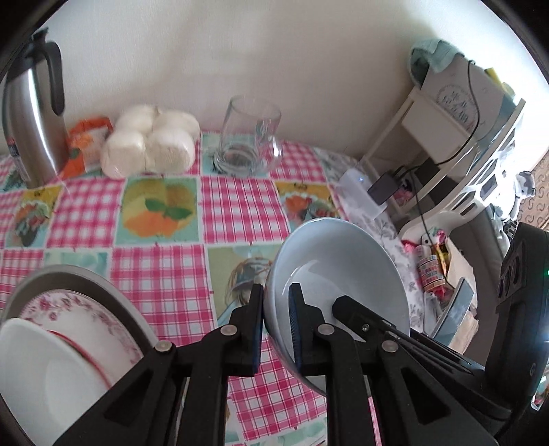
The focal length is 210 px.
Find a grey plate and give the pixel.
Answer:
(86, 278)

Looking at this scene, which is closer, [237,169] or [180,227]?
[180,227]

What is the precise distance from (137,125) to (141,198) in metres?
0.11

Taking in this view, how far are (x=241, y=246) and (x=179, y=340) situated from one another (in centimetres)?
14.1

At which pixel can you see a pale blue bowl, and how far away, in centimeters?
(336,254), 15.5 centimeters

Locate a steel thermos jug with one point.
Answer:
(27,113)

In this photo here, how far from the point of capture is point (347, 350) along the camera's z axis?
0.210 feet

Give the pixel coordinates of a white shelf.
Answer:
(456,137)

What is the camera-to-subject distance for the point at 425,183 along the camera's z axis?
2.106ft

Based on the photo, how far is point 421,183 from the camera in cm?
66.0

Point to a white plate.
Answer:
[41,371]

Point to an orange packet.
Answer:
(86, 144)

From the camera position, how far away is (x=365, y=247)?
0.16 meters

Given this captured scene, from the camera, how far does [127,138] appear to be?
21.1cm

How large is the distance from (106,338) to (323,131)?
0.59 metres

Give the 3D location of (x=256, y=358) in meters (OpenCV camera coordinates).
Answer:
(-0.007, 0.046, 0.069)

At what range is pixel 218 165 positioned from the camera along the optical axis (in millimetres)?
331

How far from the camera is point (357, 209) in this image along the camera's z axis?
0.41m

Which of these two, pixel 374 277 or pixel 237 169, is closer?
pixel 374 277

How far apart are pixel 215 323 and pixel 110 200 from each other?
22.4cm

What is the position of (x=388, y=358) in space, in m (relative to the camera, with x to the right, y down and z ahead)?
(0.042, 0.045, 0.059)

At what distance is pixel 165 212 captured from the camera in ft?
0.84

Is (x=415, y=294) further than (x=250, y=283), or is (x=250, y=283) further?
(x=415, y=294)
